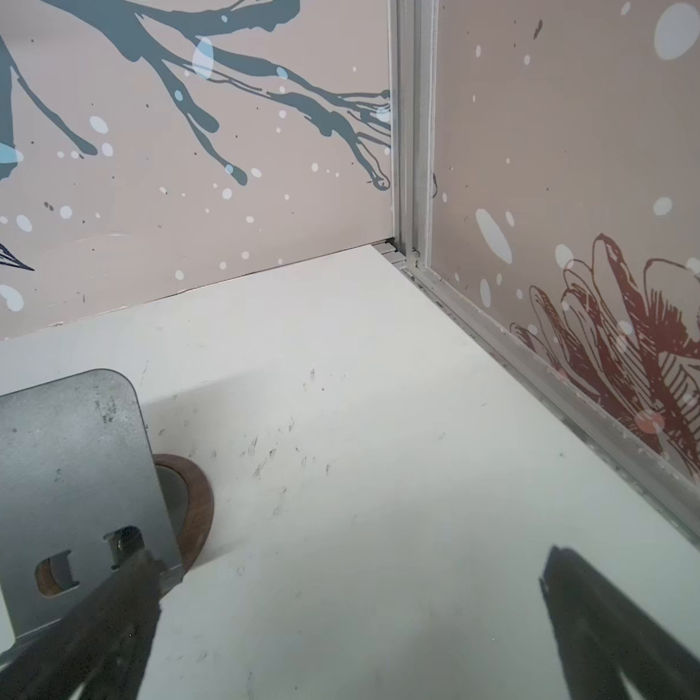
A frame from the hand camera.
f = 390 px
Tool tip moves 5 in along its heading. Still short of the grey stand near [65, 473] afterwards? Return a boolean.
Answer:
False
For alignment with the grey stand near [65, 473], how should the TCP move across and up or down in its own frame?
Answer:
The gripper should go 129 mm left and 41 mm down.
